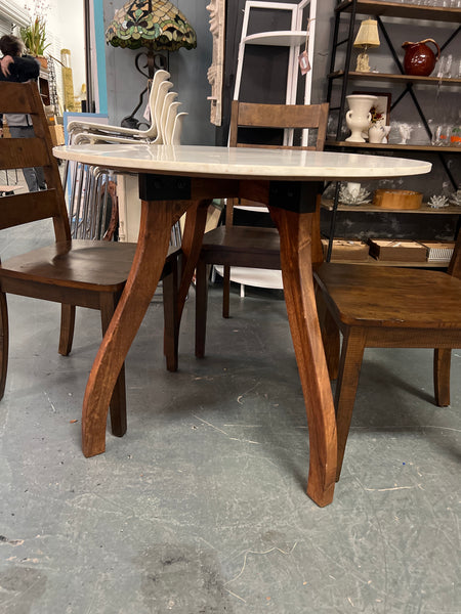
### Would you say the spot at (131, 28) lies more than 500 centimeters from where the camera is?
no

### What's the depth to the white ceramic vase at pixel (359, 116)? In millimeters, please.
Its depth is about 3095 millimeters.

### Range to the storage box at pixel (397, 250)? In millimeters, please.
Around 3316 millimeters.

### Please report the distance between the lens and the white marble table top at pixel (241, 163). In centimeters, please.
It's about 154.8 centimeters away.

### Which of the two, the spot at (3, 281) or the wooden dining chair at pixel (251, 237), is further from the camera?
The more distant is the wooden dining chair at pixel (251, 237).

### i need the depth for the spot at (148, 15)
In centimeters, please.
Roughly 300.3 centimeters from the viewpoint.

